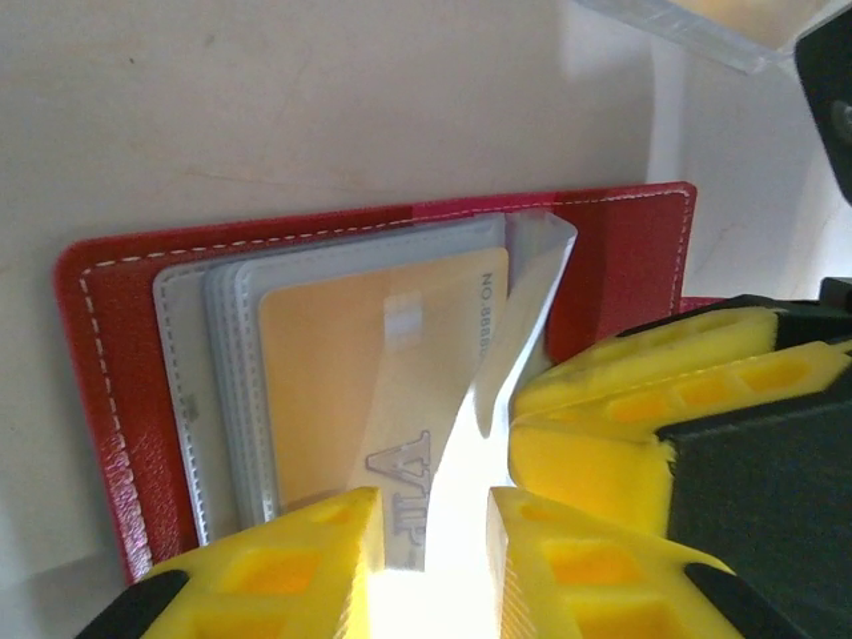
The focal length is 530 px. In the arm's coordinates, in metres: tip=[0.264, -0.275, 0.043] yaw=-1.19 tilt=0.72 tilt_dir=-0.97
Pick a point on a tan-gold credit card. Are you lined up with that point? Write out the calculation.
Tan-gold credit card: pixel (348, 374)
Going straight down, the gripper lands at: (391, 481)
Error right in the image ~ -0.008 m
Error up in the image ~ 0.025 m
Image right, in the arm's axes = (cos(yaw), sin(yaw)) = (cos(-1.19), sin(-1.19)) = (0.372, -0.928)
Image up, in the arm's axes = (-sin(yaw), cos(yaw)) = (0.928, 0.372)
Move = error right * image right + error up * image up = -0.008 * (0.372, -0.928) + 0.025 * (0.928, 0.372) = (0.020, 0.017) m
Target = tip + move = (0.264, -0.275) + (0.020, 0.017) = (0.284, -0.258) m
Length of the move = sqrt(0.020**2 + 0.017**2) = 0.026 m
Lined up (within 0.02 m)? 0.026 >= 0.02, so no
